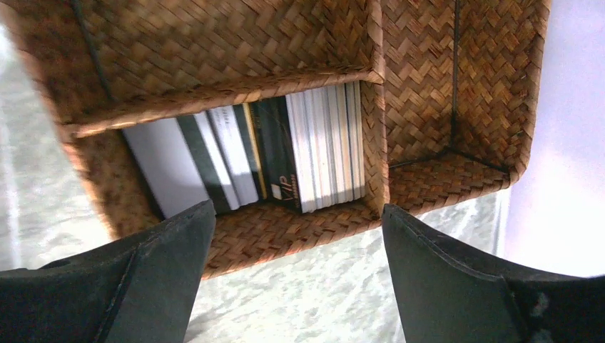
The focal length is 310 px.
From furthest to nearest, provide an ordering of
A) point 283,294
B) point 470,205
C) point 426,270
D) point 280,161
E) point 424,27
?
point 470,205, point 283,294, point 424,27, point 280,161, point 426,270

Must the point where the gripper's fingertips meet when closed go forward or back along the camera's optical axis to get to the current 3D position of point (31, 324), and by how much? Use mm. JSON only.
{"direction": "back", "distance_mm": 94}

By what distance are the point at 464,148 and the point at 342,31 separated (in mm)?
151

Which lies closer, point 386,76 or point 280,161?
point 280,161

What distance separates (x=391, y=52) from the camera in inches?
9.50

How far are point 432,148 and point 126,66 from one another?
0.249 meters

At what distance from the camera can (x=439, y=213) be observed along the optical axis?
32.0 centimetres

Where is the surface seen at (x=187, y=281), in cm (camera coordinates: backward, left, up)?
(-11.7, 4.6, -4.2)

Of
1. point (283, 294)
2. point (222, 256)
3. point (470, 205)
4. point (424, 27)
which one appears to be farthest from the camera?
point (470, 205)

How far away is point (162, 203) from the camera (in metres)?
0.217

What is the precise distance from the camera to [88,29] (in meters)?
0.183

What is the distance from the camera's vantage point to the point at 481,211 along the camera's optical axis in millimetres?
337

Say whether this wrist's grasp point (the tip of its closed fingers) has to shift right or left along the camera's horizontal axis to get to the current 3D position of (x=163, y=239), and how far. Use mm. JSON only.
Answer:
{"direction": "left", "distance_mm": 40}

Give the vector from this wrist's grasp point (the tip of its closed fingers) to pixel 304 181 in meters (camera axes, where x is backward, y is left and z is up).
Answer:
(-0.056, -0.004, 0.011)

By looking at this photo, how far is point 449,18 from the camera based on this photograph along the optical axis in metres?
0.244

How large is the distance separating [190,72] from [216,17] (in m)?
0.039

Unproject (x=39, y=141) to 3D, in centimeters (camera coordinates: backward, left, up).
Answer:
(-19.8, 17.3, 1.9)

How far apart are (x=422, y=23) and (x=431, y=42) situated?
0.056 feet

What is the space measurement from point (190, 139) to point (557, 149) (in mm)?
346

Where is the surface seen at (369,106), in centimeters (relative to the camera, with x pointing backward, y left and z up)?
(-18.5, -3.6, 3.8)

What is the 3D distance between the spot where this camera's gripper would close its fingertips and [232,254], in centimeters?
6.6

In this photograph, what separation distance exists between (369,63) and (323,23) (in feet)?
0.241

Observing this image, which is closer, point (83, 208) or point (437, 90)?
point (83, 208)

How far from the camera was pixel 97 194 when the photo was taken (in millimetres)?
144

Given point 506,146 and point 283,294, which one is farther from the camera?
point 283,294

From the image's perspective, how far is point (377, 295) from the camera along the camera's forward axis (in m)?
0.335

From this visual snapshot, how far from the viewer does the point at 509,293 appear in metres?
0.054
